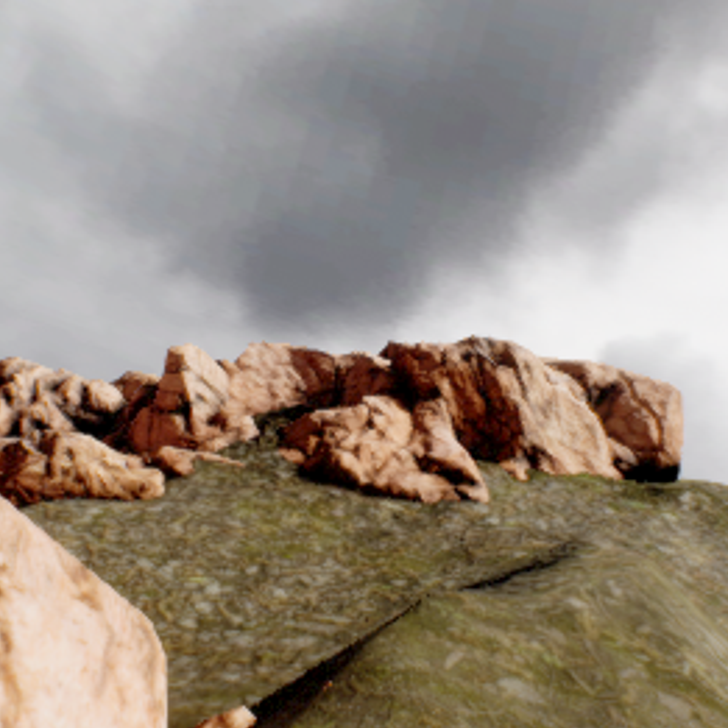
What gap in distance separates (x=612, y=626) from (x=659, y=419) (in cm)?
5054

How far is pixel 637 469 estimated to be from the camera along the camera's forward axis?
234ft

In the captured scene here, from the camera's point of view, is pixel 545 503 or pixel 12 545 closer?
pixel 12 545

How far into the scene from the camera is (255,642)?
3408 centimetres

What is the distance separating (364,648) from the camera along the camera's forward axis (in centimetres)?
2231

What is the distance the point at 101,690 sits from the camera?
17377 mm

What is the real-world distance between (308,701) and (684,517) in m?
46.6

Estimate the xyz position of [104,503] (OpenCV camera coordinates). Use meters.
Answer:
(-14.15, 7.89, 49.39)

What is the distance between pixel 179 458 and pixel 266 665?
28.2m

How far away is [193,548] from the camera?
44.7 metres

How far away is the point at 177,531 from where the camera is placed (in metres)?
46.5

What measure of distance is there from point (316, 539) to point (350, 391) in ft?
74.3

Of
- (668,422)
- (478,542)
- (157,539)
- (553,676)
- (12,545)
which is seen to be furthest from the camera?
(668,422)

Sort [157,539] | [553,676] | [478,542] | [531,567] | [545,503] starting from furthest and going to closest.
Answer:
[545,503] > [478,542] > [157,539] > [531,567] > [553,676]

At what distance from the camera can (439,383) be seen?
67675mm

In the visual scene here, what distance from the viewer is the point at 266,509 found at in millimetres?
52296

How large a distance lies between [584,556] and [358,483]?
18943 millimetres

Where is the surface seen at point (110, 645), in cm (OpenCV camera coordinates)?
(-513, 582, 1827)

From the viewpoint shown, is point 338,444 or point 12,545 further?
point 338,444

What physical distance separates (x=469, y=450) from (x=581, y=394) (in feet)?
43.4

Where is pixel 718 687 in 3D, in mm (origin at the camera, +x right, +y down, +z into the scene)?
(9960, 9164, 24666)

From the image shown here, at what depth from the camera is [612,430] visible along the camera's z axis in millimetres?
73520

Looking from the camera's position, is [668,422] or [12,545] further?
[668,422]
